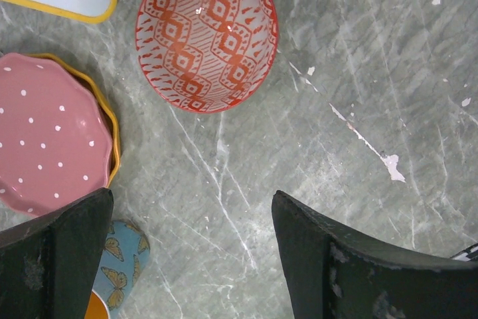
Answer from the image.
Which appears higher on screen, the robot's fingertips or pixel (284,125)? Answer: Pixel (284,125).
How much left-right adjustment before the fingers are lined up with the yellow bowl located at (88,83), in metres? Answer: Left by 0.122 metres.
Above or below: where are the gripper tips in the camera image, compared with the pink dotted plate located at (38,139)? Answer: Below.
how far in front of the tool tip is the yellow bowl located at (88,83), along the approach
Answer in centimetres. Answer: 18.5 centimetres.
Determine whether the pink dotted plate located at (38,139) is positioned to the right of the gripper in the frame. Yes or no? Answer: No.
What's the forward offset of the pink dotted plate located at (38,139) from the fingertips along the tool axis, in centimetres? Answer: 15.4 centimetres.
